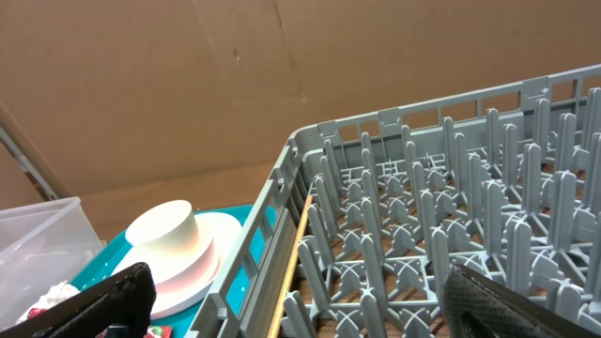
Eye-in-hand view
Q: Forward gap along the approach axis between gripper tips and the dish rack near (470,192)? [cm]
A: 21.1 cm
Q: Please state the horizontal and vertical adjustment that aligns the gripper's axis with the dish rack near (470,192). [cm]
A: right by 18.2 cm and down by 8.6 cm
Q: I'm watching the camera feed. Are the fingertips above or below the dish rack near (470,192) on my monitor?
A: below
